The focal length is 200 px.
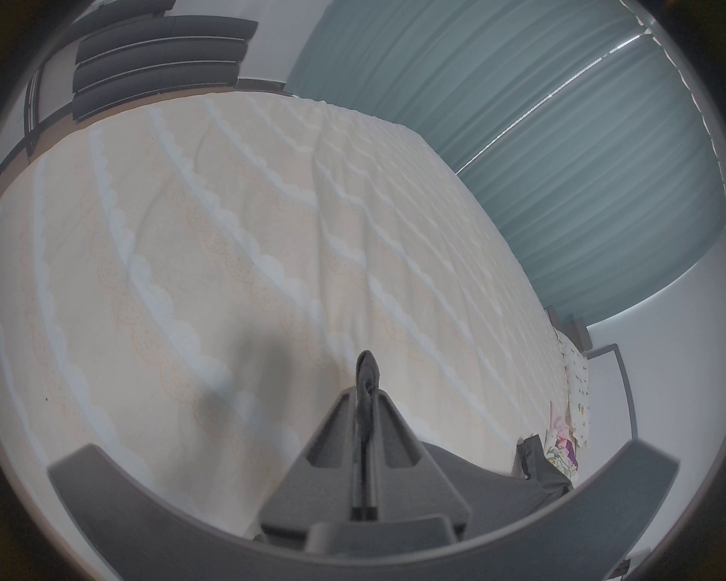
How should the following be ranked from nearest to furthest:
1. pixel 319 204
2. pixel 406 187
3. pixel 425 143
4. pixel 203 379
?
1. pixel 203 379
2. pixel 319 204
3. pixel 406 187
4. pixel 425 143

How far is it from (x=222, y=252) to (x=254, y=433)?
12.3 centimetres

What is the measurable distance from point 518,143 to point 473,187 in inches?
16.00

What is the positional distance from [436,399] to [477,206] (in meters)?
0.904

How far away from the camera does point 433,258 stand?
0.284m

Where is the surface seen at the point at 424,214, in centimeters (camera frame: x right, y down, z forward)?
(11.7, -14.0, 34.0)

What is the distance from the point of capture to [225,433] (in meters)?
0.081

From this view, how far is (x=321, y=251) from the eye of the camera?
0.171m

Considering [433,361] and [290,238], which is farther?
[433,361]

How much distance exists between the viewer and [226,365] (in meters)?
0.098

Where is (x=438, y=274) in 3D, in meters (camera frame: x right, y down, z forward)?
(0.111, -0.024, 0.272)

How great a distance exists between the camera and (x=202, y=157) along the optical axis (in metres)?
0.139

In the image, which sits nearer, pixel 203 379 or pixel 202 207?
pixel 203 379

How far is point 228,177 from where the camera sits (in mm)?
151

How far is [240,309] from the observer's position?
116mm

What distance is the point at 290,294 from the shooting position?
0.139 meters

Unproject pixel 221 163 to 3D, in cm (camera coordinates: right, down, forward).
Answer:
(-14.3, -12.9, 15.1)

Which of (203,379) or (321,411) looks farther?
(321,411)

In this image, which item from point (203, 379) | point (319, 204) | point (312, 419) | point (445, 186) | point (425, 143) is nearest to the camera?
point (203, 379)

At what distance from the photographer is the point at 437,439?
0.157m

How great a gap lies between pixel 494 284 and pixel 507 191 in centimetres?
103.4

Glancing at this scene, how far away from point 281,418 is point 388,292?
144 millimetres

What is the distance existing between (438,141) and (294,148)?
1.278m
